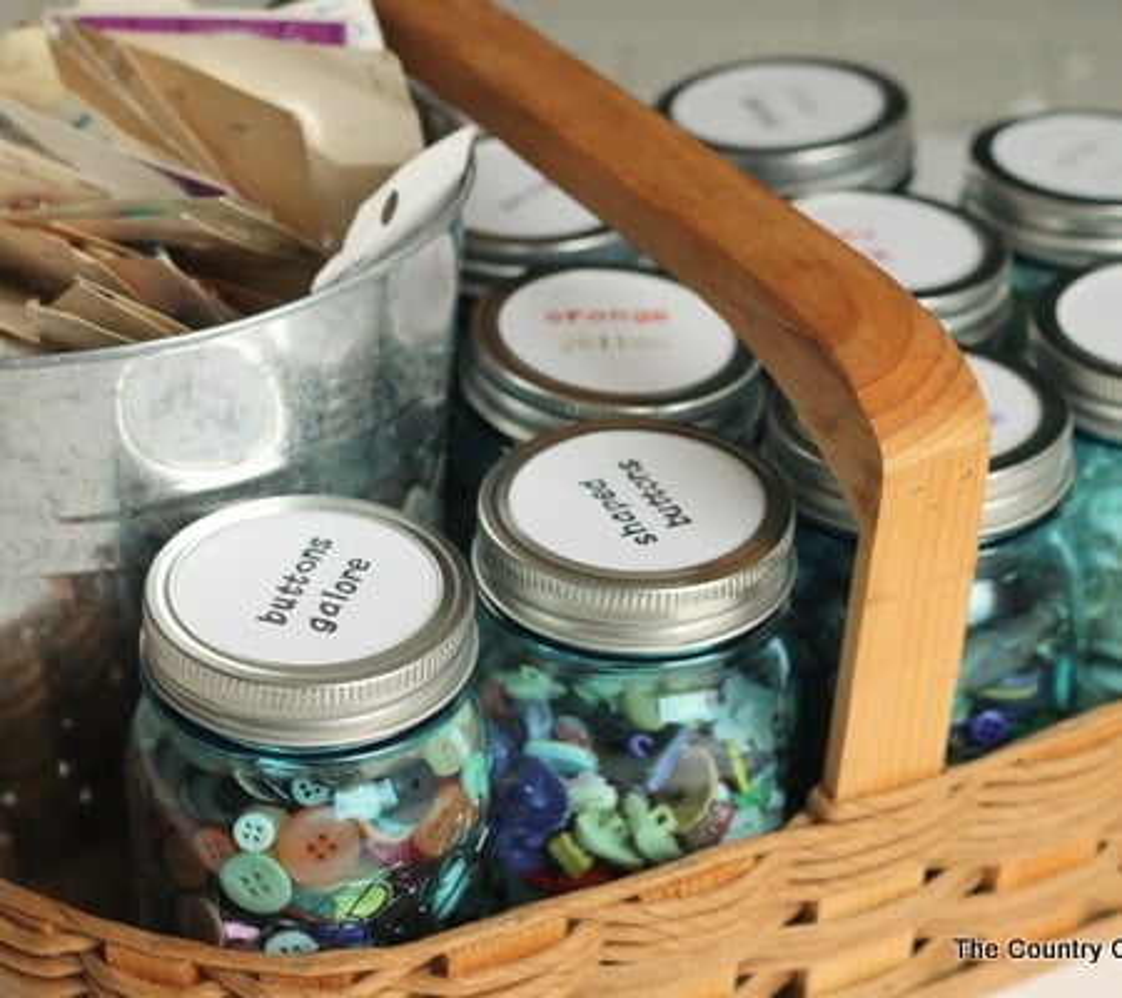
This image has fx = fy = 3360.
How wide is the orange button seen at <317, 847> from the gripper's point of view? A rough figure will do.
2 centimeters

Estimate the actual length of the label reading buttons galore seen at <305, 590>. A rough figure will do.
6 centimeters

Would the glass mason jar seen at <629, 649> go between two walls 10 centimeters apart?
yep

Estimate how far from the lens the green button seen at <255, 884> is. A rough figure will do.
71 centimeters

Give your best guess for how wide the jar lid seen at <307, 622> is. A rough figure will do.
7 centimeters

